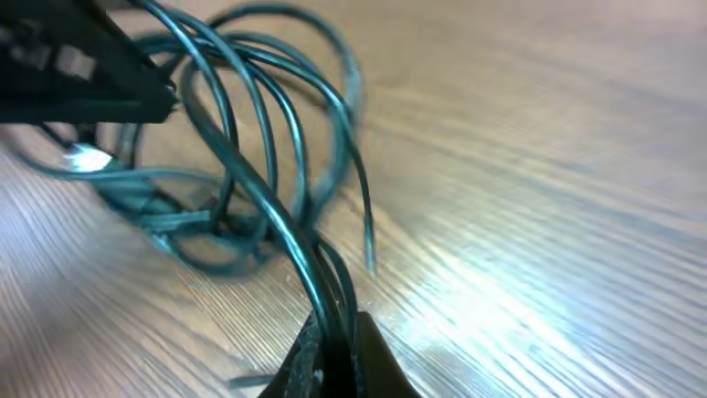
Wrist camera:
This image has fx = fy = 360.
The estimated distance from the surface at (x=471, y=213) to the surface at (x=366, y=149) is 112 mm.
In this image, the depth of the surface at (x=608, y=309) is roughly 236 mm.
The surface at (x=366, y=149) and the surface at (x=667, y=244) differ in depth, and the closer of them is the surface at (x=667, y=244).
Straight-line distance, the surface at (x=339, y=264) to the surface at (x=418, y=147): 125 mm.
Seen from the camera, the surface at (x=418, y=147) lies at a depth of 323 mm.
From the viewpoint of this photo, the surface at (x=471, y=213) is 286 mm away.
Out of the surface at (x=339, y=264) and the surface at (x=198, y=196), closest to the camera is the surface at (x=339, y=264).
